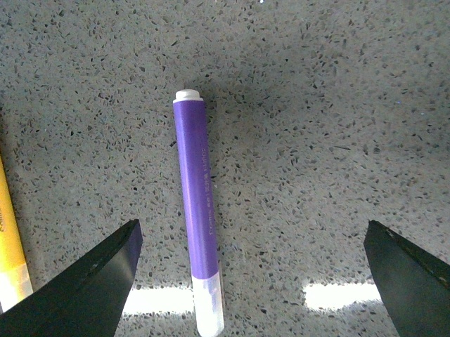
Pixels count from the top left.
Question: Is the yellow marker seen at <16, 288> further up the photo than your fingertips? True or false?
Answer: False.

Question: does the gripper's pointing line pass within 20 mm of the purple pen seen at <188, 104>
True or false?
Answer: False.

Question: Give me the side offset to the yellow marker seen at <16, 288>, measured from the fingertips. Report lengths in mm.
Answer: The left-right offset of the yellow marker seen at <16, 288> with respect to the end effector is 130 mm left.

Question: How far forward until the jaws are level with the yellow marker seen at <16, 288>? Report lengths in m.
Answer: The axial distance from the jaws to the yellow marker seen at <16, 288> is 0.029 m.

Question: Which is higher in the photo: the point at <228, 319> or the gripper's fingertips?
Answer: The gripper's fingertips are higher in the photo.

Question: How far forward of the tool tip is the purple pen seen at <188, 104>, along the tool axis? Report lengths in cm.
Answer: Ignoring sideways offset, the purple pen seen at <188, 104> is ahead of the fingertips along the approach axis by 5.8 cm.

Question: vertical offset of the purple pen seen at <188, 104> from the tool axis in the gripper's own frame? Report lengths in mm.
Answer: The up/down offset of the purple pen seen at <188, 104> from the tool axis, in the gripper's frame, is 30 mm up.

